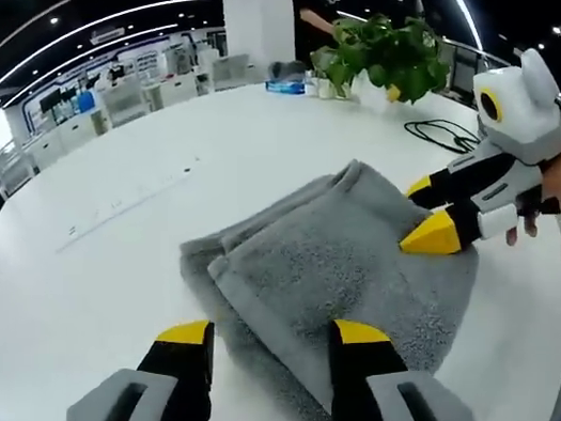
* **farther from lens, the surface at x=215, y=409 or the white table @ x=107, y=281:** The white table @ x=107, y=281.
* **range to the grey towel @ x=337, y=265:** 13.7 centimetres.
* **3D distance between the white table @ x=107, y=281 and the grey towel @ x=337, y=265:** 21.5 centimetres.
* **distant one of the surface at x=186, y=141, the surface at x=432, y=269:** The surface at x=186, y=141.
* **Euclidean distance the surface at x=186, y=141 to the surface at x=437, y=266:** 45.9 centimetres.
